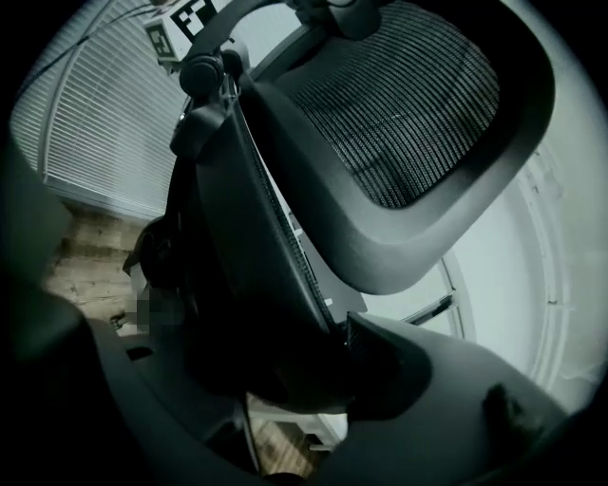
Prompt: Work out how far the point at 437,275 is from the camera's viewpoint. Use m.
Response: Its depth is about 0.918 metres.

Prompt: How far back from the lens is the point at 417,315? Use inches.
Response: 37.7 inches, roughly.

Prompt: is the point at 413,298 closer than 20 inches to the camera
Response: no

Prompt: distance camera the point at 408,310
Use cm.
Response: It's about 96.1 centimetres away.

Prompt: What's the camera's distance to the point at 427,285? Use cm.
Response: Close to 93.8 centimetres.

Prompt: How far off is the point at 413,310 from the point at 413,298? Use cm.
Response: Estimated: 10.8 centimetres.

